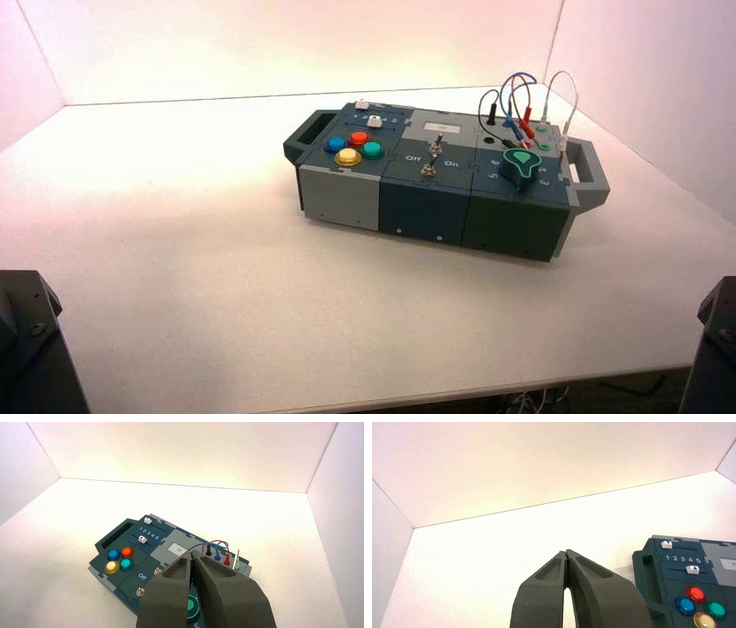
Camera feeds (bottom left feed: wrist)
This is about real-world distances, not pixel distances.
So how far is pixel (130, 447) from pixel (73, 616)? Answer in a sentence.
The estimated distance from pixel (73, 616) to pixel (130, 447) is 59.1 cm.

How far away from the viewer does pixel (179, 603) sit? Answer in a sentence.
From the viewpoint of this photo, pixel (179, 603) is 7.0 cm away.

Can you tell how far pixel (130, 447) is from the camera? Answer in a sentence.
The camera sees pixel (130, 447) at a depth of 70.4 cm.

How much more remote from the camera is pixel (125, 498) than pixel (279, 521)? Answer in a sentence.
Depth-wise, pixel (125, 498) exceeds pixel (279, 521) by 18.1 cm.

What's the distance from my viewpoint to pixel (73, 616)? Answer in a sentence.
Relative to the camera, pixel (73, 616) sits at a depth of 43.7 cm.

At what distance from the camera does pixel (279, 603) appear? Answer in a sentence.
In camera coordinates, pixel (279, 603) has a depth of 40.1 cm.

is pixel (75, 527) further away than 33 cm from cam
yes

